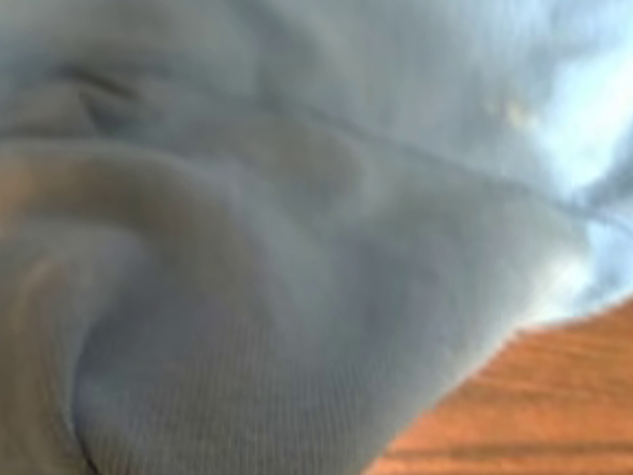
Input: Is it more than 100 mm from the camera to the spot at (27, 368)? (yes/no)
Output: yes
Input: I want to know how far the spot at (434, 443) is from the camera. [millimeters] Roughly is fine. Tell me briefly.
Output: About 209 mm.
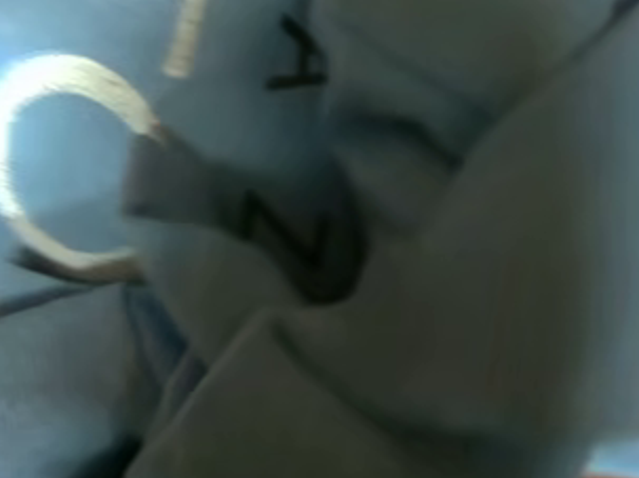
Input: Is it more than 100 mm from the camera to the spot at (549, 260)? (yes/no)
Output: no
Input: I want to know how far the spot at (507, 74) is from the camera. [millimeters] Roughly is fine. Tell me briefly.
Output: About 78 mm.
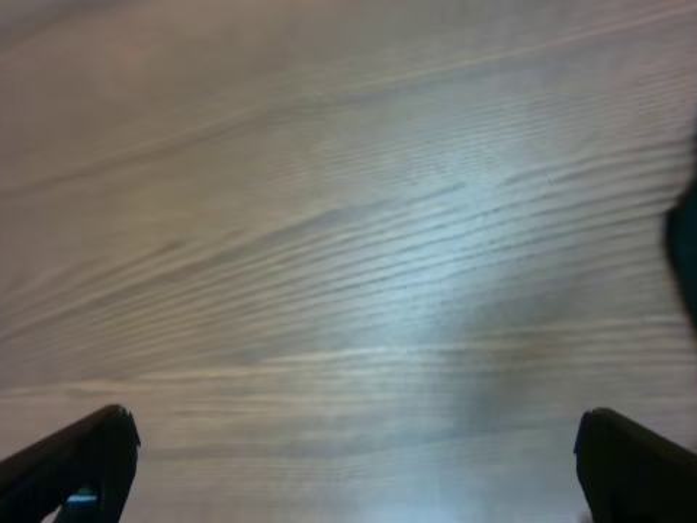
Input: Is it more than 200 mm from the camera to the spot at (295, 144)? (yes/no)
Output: yes
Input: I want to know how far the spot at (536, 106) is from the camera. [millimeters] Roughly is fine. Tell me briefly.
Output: About 356 mm.
